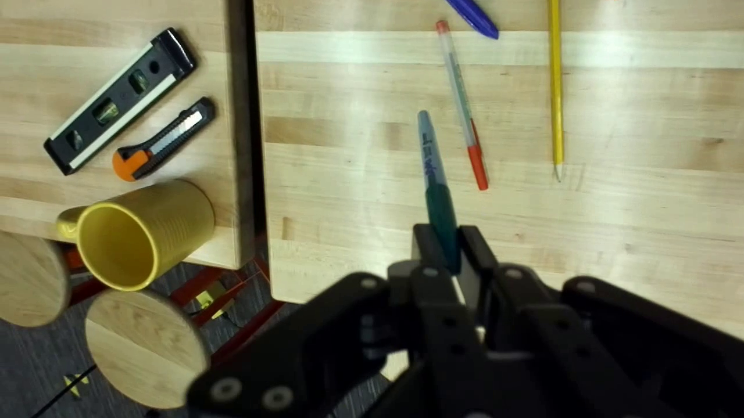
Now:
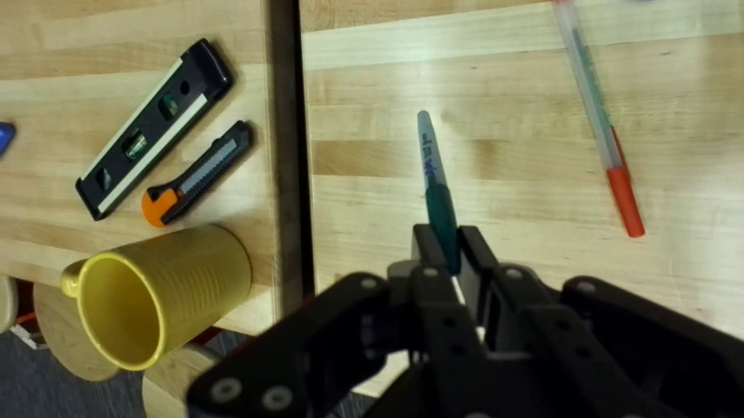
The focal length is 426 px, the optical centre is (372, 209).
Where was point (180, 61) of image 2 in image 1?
[150, 45]
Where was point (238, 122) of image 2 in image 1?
[203, 98]
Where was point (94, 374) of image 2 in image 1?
[30, 319]
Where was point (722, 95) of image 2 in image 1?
[533, 103]
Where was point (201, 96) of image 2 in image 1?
[170, 76]
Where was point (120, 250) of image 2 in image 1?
[113, 200]
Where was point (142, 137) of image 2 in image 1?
[112, 105]
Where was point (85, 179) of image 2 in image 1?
[55, 138]
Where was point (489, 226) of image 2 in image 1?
[393, 182]
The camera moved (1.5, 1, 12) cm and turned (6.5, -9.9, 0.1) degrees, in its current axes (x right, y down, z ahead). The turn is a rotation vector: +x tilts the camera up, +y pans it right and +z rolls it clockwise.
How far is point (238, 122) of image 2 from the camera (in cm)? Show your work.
Match in image 1: (203, 98)
Lens distortion: small
Corrected for the turn = (203, 98) rotated by (-6.5, 9.9, -0.1) degrees = (286, 153)
Disparity in x = 286 - 238 = 48 px
Pixels from centre = 286 - 372 = -86 px
Depth = (focal length * move right - pixels from centre * move ahead) / disparity = (426 * 1.5 - (-86) * 12) / 48 = (639 - (-1032)) / 48 = 1671 / 48 = 34.8 cm
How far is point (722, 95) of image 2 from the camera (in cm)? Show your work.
Match in image 1: (533, 103)
Lens distortion: small
Corrected for the turn = (533, 103) rotated by (-6.5, 9.9, -0.1) degrees = (619, 146)
Disparity in x = 619 - 722 = -103 px
Pixels from centre = 619 - 372 = 247 px
Depth = (focal length * move right - pixels from centre * move ahead) / disparity = (426 * 1.5 - 247 * 12) / (-103) = (639 - 2964) / (-103) = -2325 / (-103) = 22.6 cm
